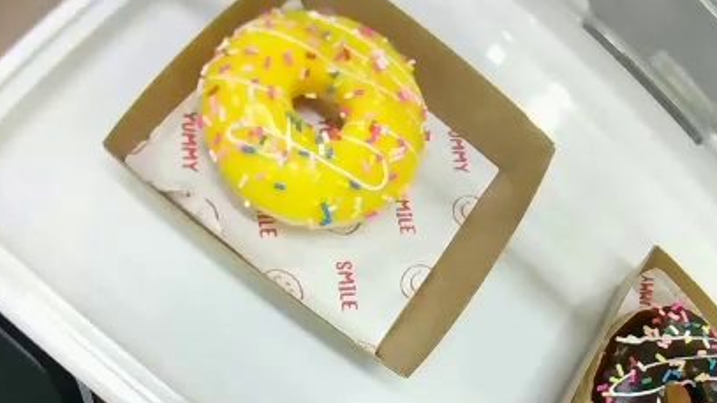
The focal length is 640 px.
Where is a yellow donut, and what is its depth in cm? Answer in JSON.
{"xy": [312, 176], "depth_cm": 22.8}
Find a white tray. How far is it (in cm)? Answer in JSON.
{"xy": [171, 329], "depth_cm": 23.7}
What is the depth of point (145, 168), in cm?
24.2
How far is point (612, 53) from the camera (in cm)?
30.6
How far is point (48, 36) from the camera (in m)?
0.23
